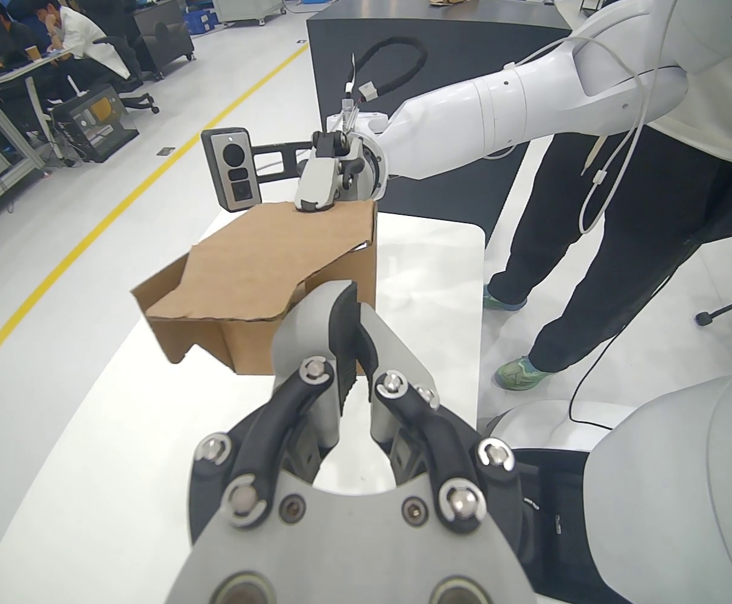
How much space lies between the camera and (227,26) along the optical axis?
4.604m

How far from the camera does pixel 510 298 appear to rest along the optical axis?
1.191 m

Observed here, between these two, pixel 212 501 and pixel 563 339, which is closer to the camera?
pixel 212 501

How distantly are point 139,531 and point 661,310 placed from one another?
1.883 meters

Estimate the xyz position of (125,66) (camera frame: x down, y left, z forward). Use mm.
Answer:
(-2179, 2209, 2375)

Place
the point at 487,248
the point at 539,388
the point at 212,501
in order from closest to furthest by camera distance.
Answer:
1. the point at 212,501
2. the point at 539,388
3. the point at 487,248

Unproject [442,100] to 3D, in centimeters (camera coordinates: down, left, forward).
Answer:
(-21.2, -8.1, 30.3)

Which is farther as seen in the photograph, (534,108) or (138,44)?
(138,44)

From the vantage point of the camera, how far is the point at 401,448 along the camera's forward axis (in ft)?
0.272

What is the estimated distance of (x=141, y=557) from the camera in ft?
1.008

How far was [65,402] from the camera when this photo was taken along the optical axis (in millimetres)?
1055

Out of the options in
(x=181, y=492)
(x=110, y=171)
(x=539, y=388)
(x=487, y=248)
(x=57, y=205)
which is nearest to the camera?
(x=181, y=492)

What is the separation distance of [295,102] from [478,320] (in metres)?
2.941

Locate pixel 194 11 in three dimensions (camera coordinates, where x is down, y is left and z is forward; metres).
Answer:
(-4.844, 2.848, 4.333)

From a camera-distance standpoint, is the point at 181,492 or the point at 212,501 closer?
the point at 212,501

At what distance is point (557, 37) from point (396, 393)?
1084mm

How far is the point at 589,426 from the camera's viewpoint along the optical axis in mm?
674

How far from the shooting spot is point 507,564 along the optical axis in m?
0.050

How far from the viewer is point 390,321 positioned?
1.591ft

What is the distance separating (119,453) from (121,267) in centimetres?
152.3

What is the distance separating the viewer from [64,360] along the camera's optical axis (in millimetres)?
1160

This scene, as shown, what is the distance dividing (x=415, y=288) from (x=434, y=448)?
0.461m

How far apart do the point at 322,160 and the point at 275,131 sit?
8.279 ft
